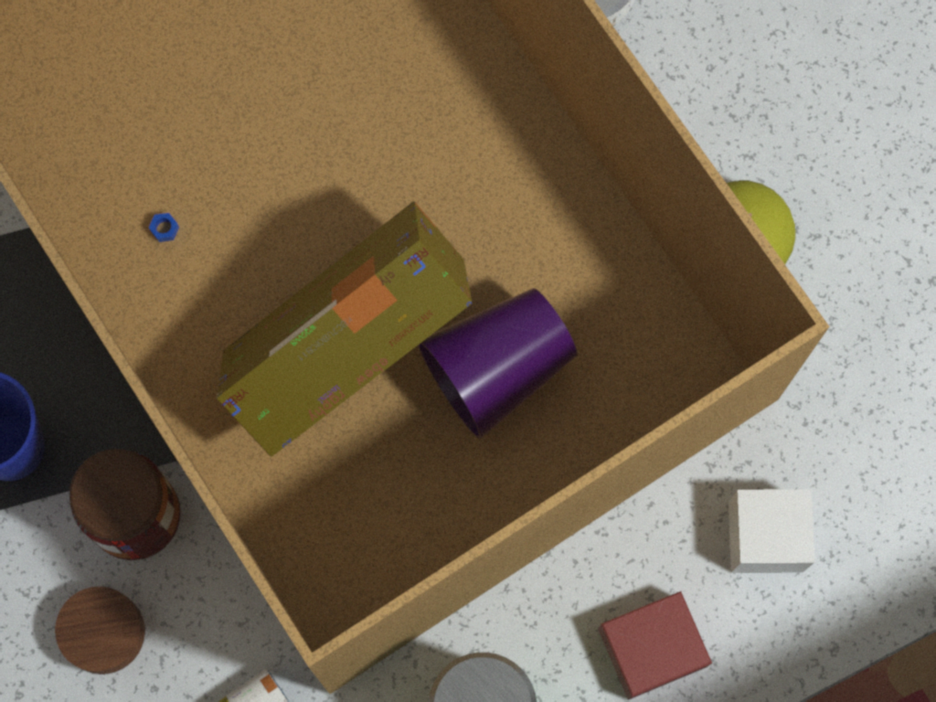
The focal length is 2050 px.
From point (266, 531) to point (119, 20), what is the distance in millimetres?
424

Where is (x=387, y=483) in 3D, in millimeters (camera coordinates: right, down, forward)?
(-60, 98, 1527)

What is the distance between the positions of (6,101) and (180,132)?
138 mm

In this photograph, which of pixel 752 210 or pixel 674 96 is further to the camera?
pixel 674 96

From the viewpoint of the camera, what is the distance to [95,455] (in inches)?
56.55

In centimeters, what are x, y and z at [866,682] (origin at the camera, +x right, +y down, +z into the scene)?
(41.0, 34.0, 210.9)

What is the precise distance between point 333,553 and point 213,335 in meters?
0.19

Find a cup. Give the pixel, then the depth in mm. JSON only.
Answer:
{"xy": [498, 358], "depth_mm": 1468}

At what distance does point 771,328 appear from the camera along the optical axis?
4.693 ft

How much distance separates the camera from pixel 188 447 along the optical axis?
60.34 inches

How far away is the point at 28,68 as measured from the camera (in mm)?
1604

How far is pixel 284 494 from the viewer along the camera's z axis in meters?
1.52

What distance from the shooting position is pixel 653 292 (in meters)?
1.56

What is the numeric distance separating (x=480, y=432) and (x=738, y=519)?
0.20 metres

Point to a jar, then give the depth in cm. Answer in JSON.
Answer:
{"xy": [124, 504], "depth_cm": 142.8}

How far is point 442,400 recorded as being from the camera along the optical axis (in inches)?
60.71

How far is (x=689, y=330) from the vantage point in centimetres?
155.6
